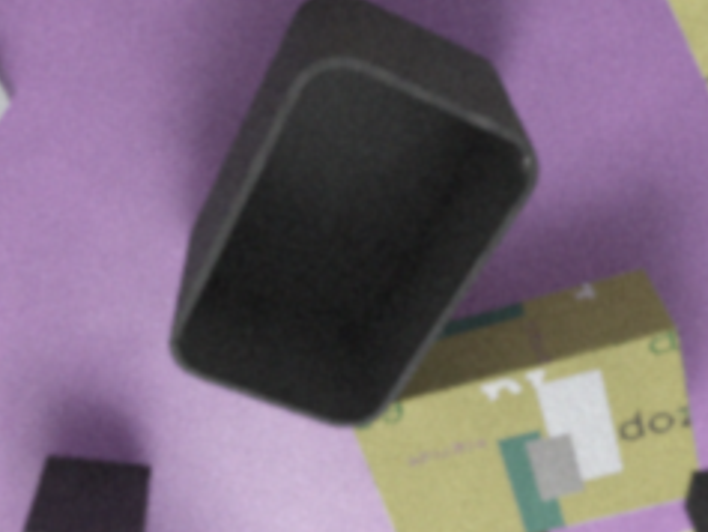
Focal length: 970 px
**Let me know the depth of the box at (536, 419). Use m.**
about 0.292 m

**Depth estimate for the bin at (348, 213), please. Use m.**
about 0.286 m

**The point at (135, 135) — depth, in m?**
about 0.273 m

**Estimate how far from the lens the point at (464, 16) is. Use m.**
about 0.259 m

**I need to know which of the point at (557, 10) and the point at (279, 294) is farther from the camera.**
the point at (279, 294)

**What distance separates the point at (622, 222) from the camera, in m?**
about 0.295 m

